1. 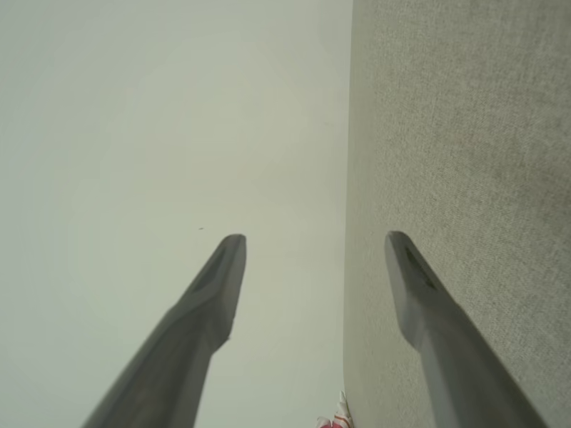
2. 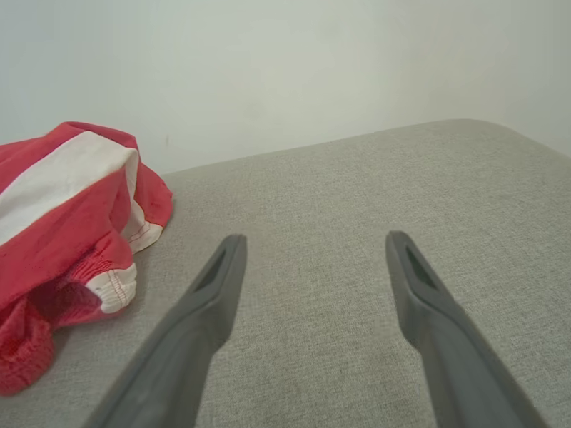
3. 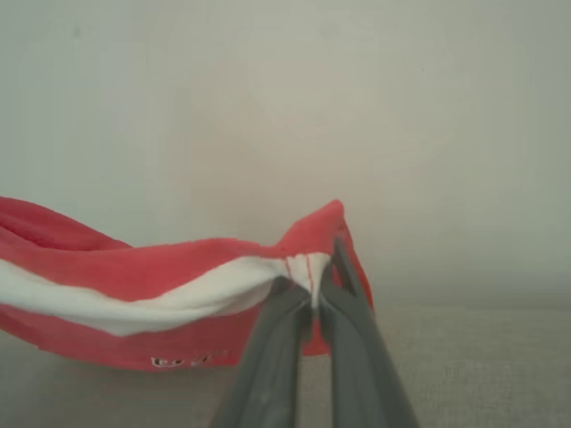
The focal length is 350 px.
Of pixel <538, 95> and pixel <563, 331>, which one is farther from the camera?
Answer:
pixel <538, 95>
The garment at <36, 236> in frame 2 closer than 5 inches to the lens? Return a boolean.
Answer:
false
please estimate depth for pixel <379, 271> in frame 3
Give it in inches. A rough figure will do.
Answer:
17 inches
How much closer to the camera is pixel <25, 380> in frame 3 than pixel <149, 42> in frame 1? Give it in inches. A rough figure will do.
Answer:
10 inches
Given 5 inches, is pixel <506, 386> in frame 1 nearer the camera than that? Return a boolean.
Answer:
true
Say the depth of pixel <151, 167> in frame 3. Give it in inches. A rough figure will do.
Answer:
19 inches
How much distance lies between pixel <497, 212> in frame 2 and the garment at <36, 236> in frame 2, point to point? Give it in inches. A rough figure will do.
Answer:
12 inches
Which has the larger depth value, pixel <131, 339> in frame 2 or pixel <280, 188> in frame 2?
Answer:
pixel <280, 188> in frame 2
